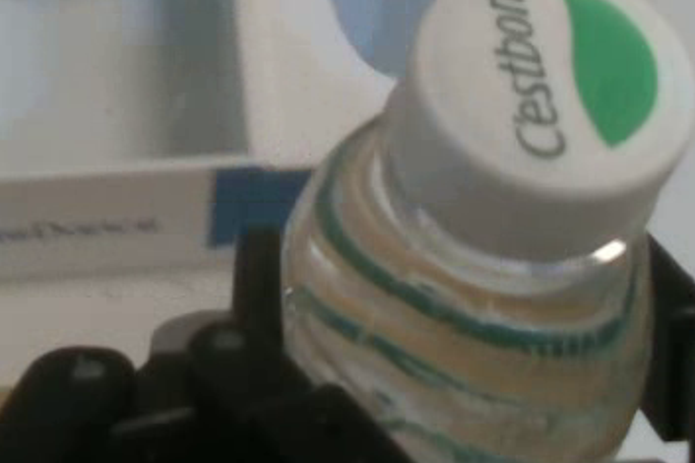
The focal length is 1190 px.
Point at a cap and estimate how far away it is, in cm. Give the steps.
Location: (542, 105)
Edge pixels: (412, 57), (672, 171)
Size in pixels = √((672 - 412)² + (171 - 57)²) = 284 px
Real size ≈ 3.1 cm
Distance = focal length · real size / size in pixels = 1190 · 3.1 / 284 = 13.0 cm
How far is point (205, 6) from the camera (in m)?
0.505
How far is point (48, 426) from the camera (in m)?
0.119
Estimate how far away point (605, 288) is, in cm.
14.9
